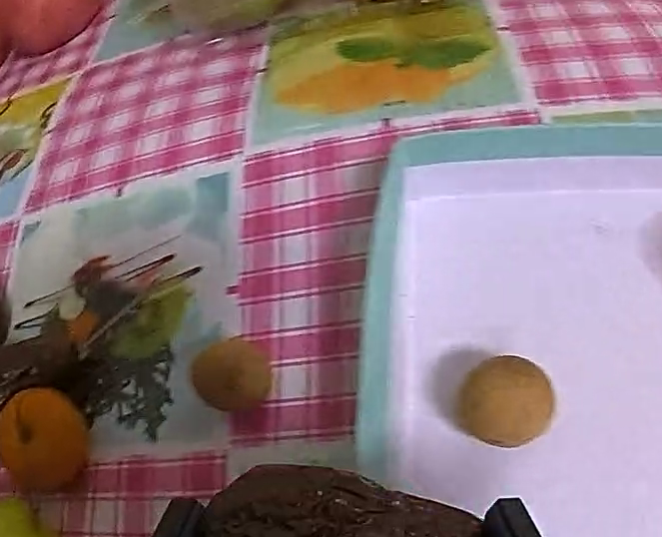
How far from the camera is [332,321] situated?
21.0 centimetres

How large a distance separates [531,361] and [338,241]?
0.295 ft

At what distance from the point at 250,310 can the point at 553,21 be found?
0.195 m

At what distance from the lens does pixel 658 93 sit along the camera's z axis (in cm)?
22.1

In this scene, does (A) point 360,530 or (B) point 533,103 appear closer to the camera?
(A) point 360,530

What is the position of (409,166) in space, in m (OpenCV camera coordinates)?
(0.027, -0.035, 0.208)

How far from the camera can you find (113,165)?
280 millimetres

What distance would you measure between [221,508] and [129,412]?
118 mm

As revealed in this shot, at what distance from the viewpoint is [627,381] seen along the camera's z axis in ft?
0.550

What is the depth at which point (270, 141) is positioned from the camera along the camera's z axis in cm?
25.7

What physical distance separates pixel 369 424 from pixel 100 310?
0.137m

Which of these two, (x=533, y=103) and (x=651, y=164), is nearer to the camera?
(x=651, y=164)

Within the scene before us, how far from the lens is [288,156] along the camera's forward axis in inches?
9.84

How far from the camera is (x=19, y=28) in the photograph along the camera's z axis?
359 millimetres

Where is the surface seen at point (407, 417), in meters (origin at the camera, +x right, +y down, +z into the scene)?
(0.023, 0.045, 0.179)

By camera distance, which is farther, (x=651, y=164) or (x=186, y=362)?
(x=186, y=362)

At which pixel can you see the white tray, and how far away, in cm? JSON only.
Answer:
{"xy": [374, 308], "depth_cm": 17.4}

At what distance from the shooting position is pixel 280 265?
22.8 centimetres
